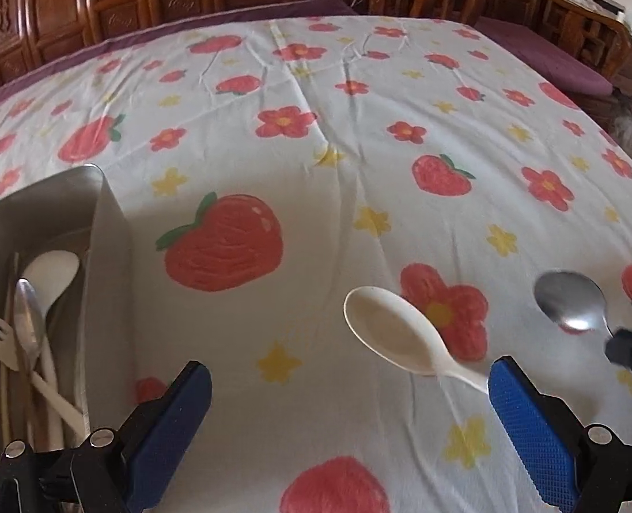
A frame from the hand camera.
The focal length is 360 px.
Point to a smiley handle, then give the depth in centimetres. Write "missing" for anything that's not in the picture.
missing
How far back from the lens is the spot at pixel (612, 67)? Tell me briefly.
Somewhere near 77.2 centimeters.
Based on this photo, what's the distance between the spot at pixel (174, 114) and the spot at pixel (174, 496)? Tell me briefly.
~32.5 centimeters
